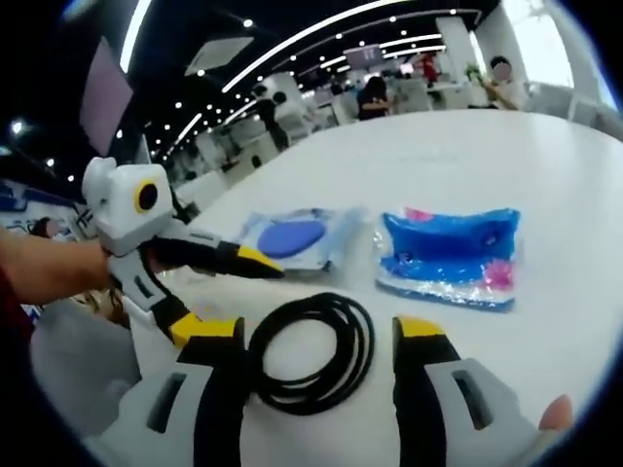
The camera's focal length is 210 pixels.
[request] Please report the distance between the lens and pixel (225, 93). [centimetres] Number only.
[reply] 397.0
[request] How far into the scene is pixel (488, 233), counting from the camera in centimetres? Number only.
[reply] 12.6
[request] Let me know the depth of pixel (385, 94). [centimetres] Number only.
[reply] 209.8
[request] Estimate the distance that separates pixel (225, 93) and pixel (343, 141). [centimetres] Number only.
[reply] 507.2
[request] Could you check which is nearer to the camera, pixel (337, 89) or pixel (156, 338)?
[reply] pixel (156, 338)
